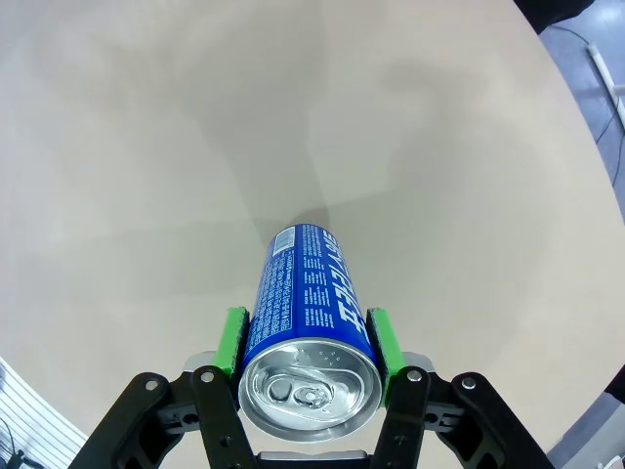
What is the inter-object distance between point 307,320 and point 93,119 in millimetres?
222

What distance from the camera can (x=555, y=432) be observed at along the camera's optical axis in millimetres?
375

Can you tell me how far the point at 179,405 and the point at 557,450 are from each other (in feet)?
9.666

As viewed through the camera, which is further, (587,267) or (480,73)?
(587,267)

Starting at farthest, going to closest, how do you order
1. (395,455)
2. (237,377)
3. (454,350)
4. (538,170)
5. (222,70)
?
1. (454,350)
2. (538,170)
3. (222,70)
4. (237,377)
5. (395,455)

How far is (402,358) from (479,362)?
252 millimetres

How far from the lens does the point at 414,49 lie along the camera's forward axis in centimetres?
23.1

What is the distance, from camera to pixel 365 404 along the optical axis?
11.0cm

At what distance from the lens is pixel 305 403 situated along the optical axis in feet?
0.359

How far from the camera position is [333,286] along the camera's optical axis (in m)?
0.138

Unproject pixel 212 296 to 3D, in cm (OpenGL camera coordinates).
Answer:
(-7.7, -4.2, -25.7)

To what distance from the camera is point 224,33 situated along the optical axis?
0.213 m

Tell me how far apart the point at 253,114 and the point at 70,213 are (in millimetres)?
161

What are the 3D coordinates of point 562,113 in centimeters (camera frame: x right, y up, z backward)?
(23.4, 12.0, -25.8)

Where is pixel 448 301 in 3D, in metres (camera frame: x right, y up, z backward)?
(0.116, -0.052, -0.285)

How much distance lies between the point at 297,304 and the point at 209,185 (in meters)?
0.147

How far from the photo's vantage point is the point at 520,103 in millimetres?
251

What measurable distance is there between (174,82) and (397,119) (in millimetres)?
163

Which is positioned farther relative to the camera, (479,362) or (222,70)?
(479,362)

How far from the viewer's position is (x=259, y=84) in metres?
0.225

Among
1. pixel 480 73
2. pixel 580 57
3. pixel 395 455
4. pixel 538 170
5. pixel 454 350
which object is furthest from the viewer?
pixel 580 57

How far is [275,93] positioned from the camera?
22.8 cm

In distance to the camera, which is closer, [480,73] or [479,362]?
[480,73]
